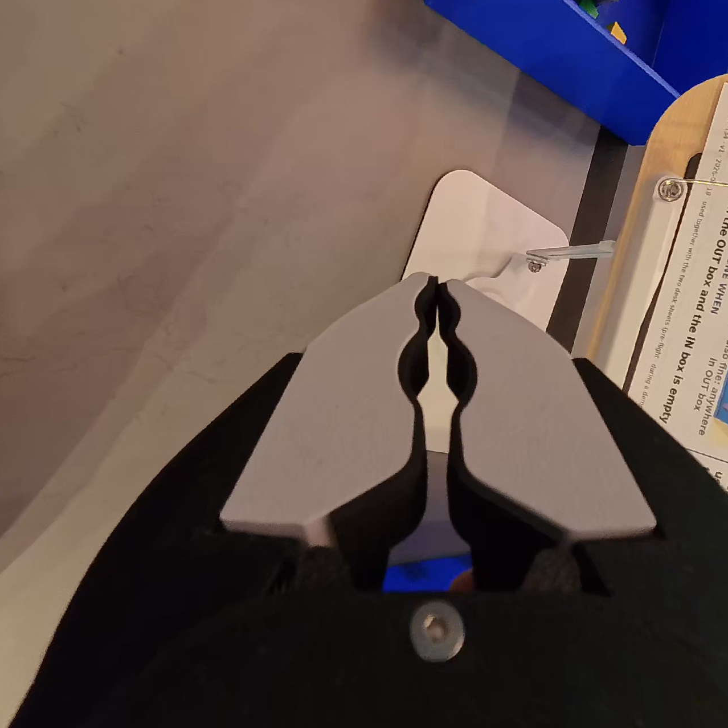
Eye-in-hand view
Input: Distance of pixel (27, 310) from the lens?
a. 214 cm b. 107 cm c. 26 cm d. 53 cm
Output: c
Input: Could you check which is nearer to the camera, the bench located at (126, 58) or pixel (653, 134)?
a. the bench located at (126, 58) b. pixel (653, 134)
Output: b
Input: How far from the camera would you say pixel (286, 3) is?
a. 26 cm b. 13 cm c. 18 cm
Output: a
